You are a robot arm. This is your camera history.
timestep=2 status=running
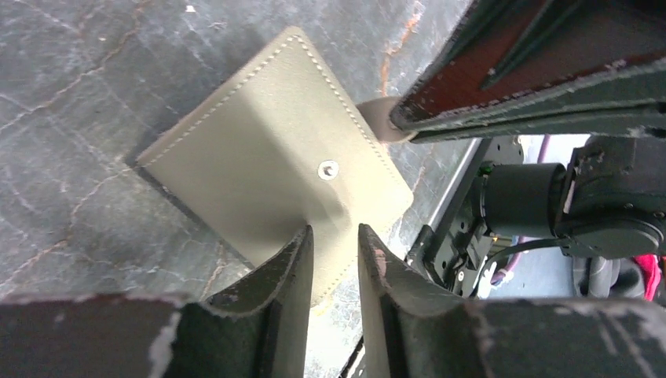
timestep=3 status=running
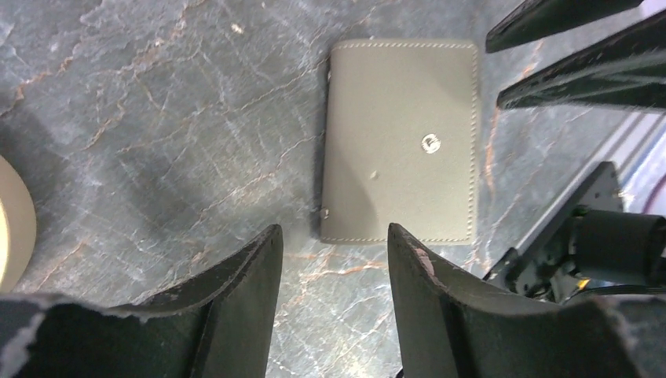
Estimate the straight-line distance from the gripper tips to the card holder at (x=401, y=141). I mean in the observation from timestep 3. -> 2.3 in
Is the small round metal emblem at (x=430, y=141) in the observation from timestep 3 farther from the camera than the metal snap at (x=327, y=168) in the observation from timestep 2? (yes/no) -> Yes
